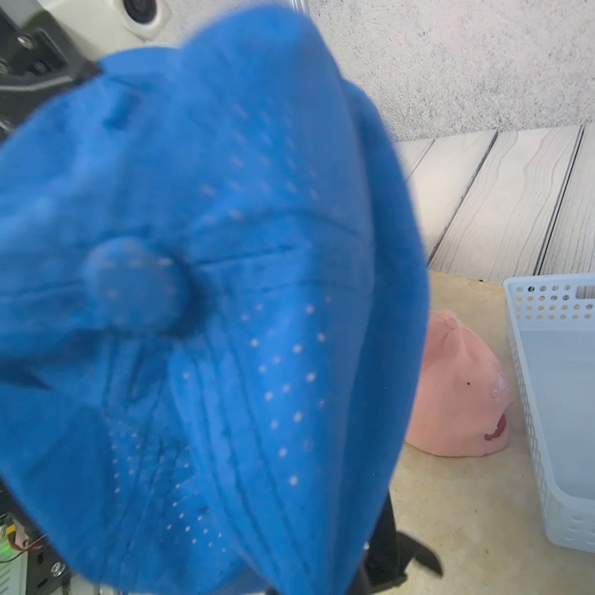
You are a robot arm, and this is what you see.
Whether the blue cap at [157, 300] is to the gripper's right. no
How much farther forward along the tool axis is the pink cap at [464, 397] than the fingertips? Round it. about 9 inches
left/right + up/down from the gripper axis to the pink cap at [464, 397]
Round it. 6 inches right, 6 inches down
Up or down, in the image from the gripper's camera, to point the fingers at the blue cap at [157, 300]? up
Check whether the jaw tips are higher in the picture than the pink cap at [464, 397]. no
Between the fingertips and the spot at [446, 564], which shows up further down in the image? the spot at [446, 564]
